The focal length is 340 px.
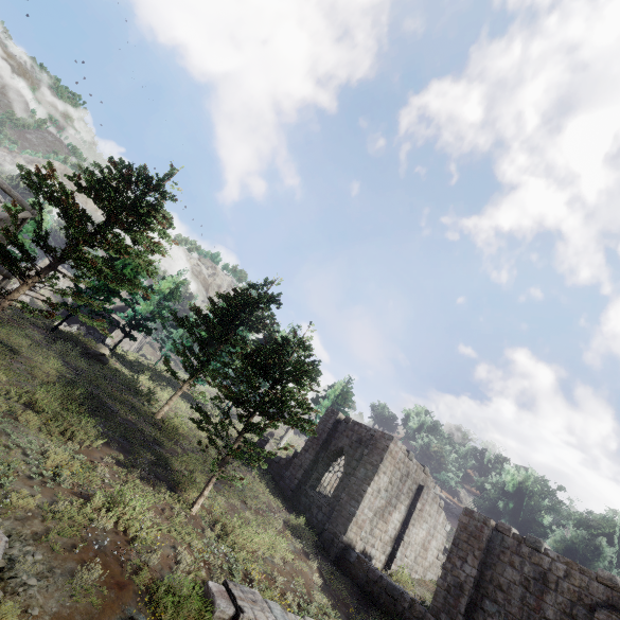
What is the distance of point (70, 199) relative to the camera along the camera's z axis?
12.9 m

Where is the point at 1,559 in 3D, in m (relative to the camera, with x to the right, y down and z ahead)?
(-5.47, 4.43, 6.35)

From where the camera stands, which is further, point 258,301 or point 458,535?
point 258,301

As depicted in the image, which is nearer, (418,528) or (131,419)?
(131,419)

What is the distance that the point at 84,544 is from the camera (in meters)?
7.49

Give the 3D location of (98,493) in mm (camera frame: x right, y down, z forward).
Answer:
(-5491, 4766, 9158)

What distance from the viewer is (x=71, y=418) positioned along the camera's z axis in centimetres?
1184

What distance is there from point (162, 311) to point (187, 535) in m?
29.7

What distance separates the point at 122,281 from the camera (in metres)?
16.1

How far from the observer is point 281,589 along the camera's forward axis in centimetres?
1156

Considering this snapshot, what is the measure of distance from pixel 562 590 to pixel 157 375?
3606 centimetres

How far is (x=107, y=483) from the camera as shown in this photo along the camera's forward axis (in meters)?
10.8

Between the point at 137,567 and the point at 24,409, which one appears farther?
the point at 24,409

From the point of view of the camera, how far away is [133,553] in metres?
8.44

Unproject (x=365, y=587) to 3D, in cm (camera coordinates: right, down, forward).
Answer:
(259, 1282, 1593)

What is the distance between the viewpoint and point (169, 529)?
10361 millimetres

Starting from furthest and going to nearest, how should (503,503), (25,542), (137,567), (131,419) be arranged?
(503,503), (131,419), (137,567), (25,542)

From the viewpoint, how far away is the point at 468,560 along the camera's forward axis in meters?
14.2

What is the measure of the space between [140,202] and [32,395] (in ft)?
28.8

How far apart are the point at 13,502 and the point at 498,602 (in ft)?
53.1

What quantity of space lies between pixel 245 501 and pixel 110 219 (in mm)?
14005

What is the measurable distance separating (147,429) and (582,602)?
19.1 metres

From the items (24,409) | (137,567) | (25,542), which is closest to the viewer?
(25,542)
